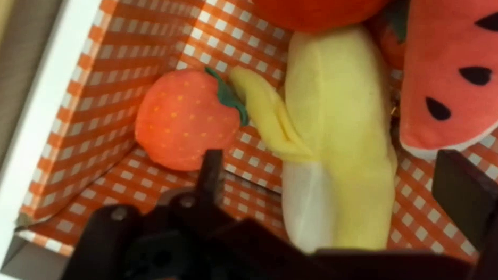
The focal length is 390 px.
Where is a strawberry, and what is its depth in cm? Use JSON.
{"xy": [186, 122], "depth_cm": 18.8}
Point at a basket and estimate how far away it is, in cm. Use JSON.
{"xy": [111, 64], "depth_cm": 14.4}
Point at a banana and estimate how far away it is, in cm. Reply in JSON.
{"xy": [342, 137], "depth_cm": 18.2}
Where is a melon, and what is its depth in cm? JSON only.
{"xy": [490, 31], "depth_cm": 13.5}
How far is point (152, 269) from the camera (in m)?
0.114
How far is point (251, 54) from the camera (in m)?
0.233
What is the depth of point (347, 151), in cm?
18.1
